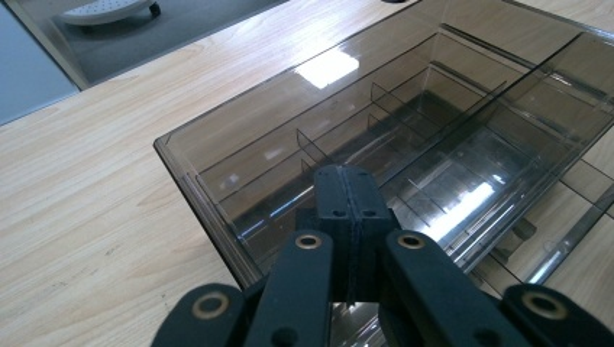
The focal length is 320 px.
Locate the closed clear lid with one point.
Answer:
(304, 109)

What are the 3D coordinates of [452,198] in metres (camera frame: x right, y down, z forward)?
(0.102, 0.018, 0.221)

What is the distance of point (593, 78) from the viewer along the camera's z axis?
0.183m

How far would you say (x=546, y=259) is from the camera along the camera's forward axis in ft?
0.676

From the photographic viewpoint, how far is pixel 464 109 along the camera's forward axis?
0.269m

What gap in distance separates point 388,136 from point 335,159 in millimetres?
52

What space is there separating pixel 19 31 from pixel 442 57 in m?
1.231

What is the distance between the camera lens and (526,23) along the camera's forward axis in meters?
0.197

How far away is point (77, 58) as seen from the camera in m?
1.341

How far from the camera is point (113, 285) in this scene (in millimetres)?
214

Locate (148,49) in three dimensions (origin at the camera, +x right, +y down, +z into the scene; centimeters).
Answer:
(-69.0, -53.7, 135.4)

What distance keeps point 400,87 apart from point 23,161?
1.123 ft

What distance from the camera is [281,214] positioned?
0.227 meters

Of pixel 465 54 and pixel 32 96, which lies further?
pixel 32 96

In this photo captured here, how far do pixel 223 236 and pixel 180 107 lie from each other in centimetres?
23.3

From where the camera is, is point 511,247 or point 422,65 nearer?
point 511,247

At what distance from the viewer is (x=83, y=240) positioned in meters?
0.235

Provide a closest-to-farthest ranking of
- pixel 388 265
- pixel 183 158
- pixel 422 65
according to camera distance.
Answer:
pixel 388 265 → pixel 183 158 → pixel 422 65
